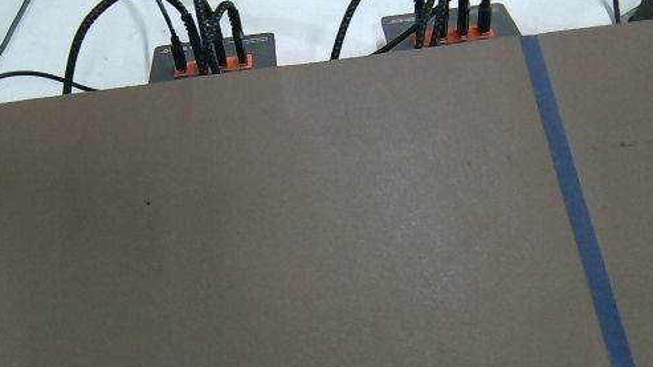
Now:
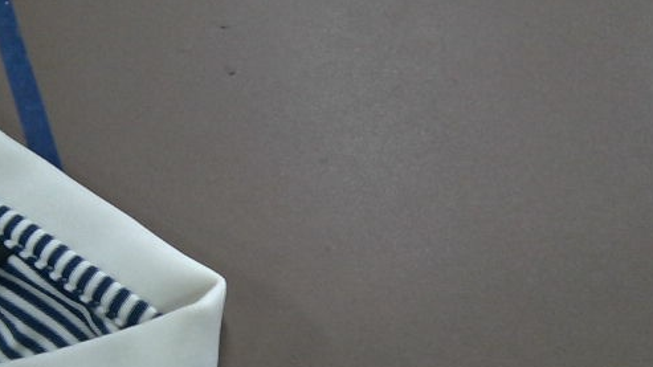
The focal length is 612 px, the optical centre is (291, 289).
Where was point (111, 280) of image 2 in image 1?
out of view
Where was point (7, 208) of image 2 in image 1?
out of view
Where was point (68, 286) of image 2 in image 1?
out of view
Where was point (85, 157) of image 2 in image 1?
out of view
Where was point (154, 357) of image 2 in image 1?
out of view
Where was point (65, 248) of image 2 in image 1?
out of view
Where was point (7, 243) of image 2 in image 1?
out of view
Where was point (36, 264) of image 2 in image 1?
out of view
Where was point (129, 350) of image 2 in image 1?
out of view
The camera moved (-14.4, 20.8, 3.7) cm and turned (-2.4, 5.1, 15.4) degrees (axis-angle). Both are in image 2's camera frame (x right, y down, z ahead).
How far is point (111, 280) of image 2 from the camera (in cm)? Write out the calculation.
Match in image 1: out of view, so can't triangulate
Depth by eye ≈ 19.1 cm
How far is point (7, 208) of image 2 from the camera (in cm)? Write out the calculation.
Match in image 1: out of view, so can't triangulate
Depth by eye ≈ 20.5 cm
